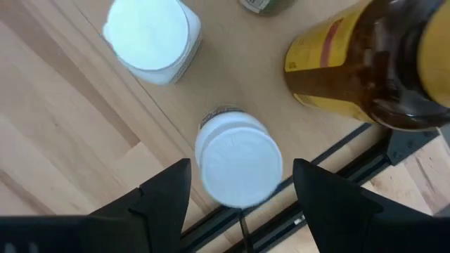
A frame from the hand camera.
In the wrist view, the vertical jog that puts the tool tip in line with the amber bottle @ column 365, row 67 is 0.046 m up.
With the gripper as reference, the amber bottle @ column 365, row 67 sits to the right.
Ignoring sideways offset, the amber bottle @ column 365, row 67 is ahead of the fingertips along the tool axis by 0.010 m.
